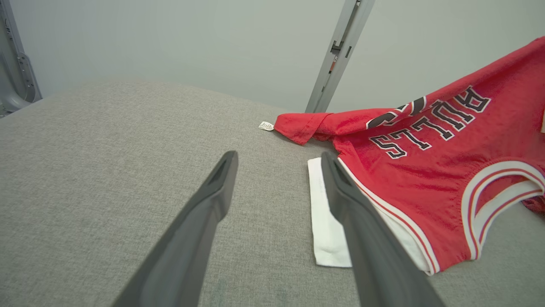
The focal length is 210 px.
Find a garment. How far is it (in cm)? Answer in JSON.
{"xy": [441, 157], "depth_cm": 26.8}
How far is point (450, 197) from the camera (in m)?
0.253
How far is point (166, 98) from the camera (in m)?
0.360
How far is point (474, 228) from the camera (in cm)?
23.9
